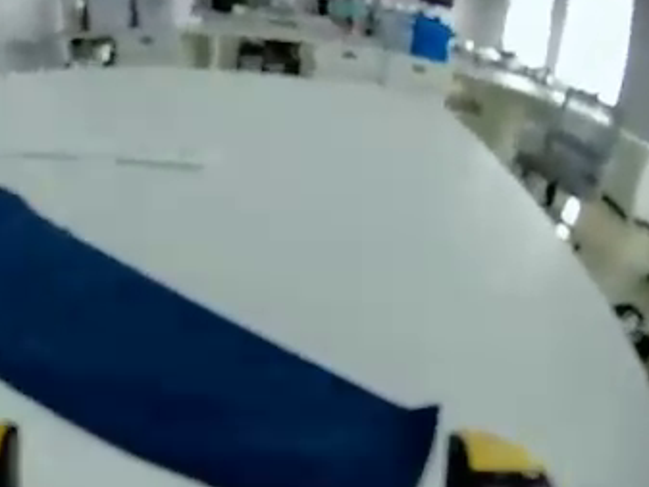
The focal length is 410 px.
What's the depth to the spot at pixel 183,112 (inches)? roughly 24.1in
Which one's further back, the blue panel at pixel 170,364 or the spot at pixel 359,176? the spot at pixel 359,176
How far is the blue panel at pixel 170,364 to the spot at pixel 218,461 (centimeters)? roughly 6.7cm
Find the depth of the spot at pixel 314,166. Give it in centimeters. roughly 48.5cm
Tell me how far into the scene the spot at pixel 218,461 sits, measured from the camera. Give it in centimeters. roughly 17.0cm
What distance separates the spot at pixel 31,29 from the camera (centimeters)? roughly 211.0cm
